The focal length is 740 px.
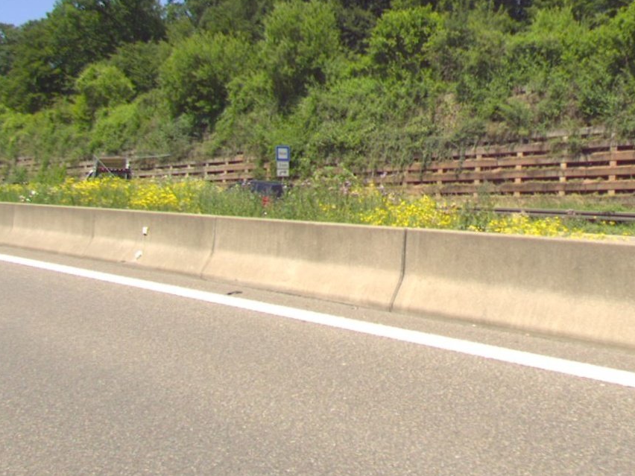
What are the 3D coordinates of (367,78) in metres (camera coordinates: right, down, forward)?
(2.95, -9.25, 43.87)

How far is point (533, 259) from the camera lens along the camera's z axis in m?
6.40

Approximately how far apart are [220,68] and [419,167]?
2214 centimetres

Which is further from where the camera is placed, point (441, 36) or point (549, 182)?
point (441, 36)

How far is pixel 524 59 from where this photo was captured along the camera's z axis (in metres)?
34.3

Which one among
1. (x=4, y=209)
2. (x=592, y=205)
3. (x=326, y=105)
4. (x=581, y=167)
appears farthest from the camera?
(x=326, y=105)

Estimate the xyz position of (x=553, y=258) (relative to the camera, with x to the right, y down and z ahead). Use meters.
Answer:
(2.04, 0.19, 6.28)

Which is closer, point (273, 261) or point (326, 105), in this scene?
point (273, 261)

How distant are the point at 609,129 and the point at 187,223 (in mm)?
24261

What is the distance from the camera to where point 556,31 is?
33870 mm

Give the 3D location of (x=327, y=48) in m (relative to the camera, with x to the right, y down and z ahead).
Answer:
(0.63, -11.58, 46.47)

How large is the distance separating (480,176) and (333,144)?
10.5 meters

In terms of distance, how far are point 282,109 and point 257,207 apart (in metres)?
38.5

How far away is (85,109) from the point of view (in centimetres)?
6770

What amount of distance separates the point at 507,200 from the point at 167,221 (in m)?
22.8

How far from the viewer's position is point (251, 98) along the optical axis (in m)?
50.5

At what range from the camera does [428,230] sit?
27.7ft

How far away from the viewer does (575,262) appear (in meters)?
6.06

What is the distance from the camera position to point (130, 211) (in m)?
12.1

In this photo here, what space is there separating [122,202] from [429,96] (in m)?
27.6

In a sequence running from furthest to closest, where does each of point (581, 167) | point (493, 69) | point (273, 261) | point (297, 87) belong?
point (297, 87) > point (493, 69) > point (581, 167) > point (273, 261)

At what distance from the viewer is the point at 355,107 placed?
1676 inches

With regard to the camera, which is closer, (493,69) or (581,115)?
(581,115)
